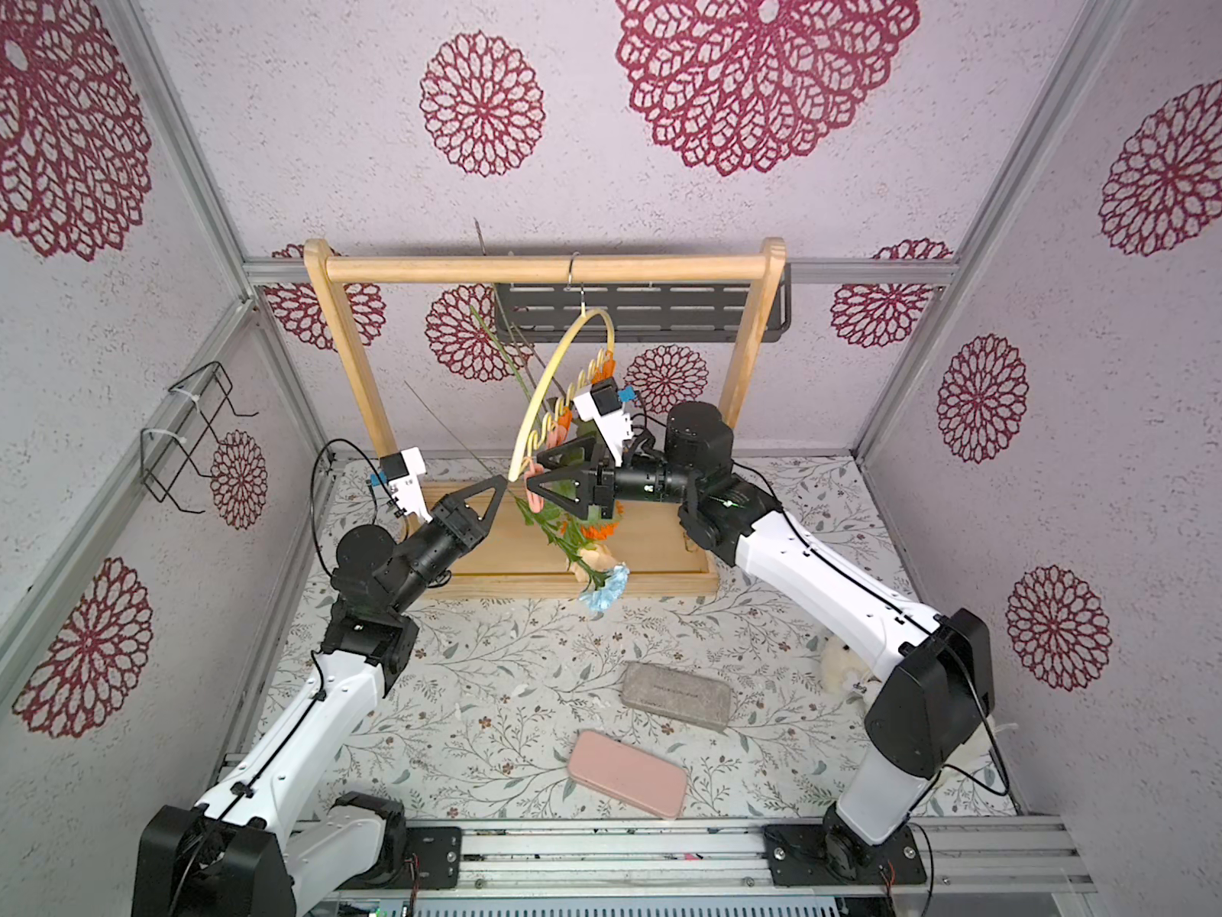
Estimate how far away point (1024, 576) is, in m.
0.851
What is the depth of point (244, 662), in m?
0.989
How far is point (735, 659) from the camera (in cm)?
94.4
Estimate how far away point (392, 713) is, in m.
0.884
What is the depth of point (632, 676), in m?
0.888
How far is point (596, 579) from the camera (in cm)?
72.9
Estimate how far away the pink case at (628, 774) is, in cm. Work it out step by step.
Real size ≈ 17.8 cm
Opposite edges: (567, 751), (688, 797)
Size in the image = √((688 - 567)² + (797 - 751)²) = 129 px
Focal length ≈ 570 px
Distance = focal length · real size / size in the image = 570 · 17.8 / 129 = 78.7 cm
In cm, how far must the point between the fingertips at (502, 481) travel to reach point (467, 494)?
5.1
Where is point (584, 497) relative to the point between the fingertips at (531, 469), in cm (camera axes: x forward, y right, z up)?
-4.5, 6.2, -3.5
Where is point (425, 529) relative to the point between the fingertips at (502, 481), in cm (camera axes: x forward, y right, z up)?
-5.7, -8.2, -5.8
